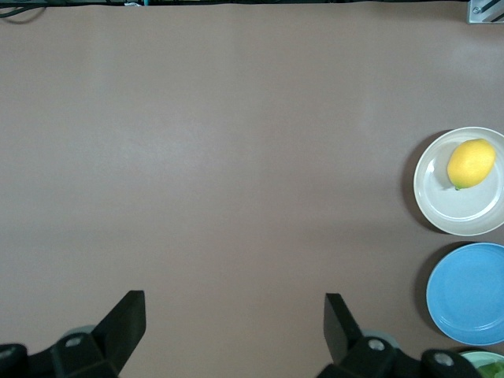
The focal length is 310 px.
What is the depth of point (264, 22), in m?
0.566
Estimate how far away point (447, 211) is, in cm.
56.6
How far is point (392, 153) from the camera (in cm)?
57.4
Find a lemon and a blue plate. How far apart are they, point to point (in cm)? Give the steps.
Lemon: at (471, 161), depth ≈ 50.7 cm
Blue plate: at (466, 281), depth ≈ 57.9 cm
Offset across the image ≈ 22.6 cm
Depth offset = 57.9 - 50.7 = 7.2 cm
Total distance = sqrt(offset across the image^2 + depth offset^2) = sqrt(22.6^2 + 7.2^2) = 23.7 cm
